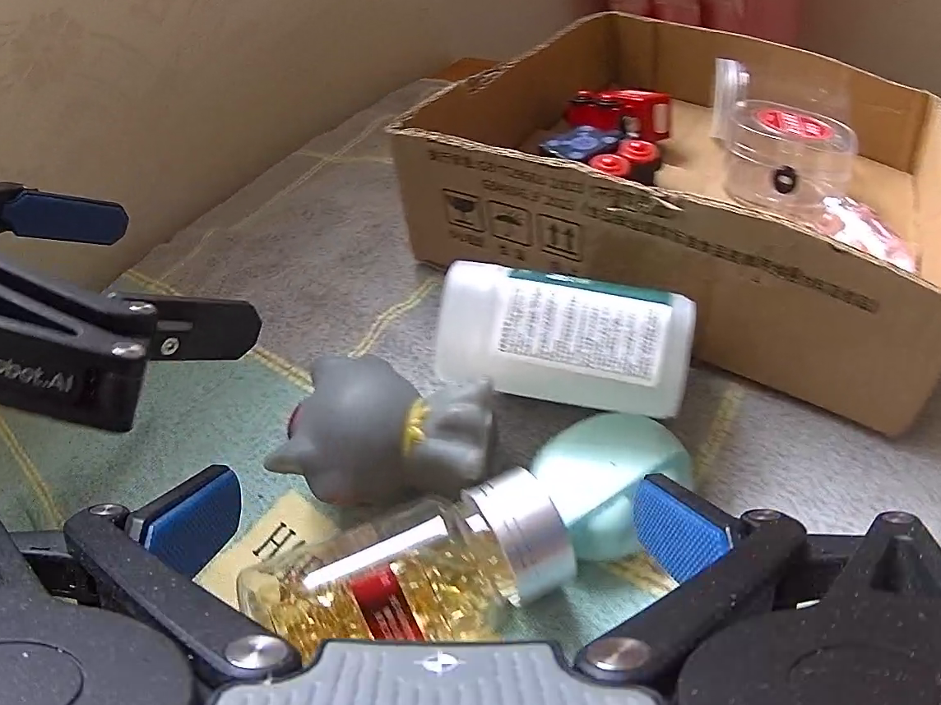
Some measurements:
Query: Suppose the grey rubber toy is dragged straight away from the white bottle at (567, 338). Which way does it move in the camera's view, left or right?
Result: Left.
Query: To drag a selection box from the center of the grey rubber toy to the center of the gold-flake bottle at (429, 569) in top-origin pixel coordinates, would the y displacement be negative or positive?
Result: Positive.
Query: Trimming the picture strip by strip from its bottom, does the gold-flake bottle at (429, 569) survive longer than the grey rubber toy?
Result: No.
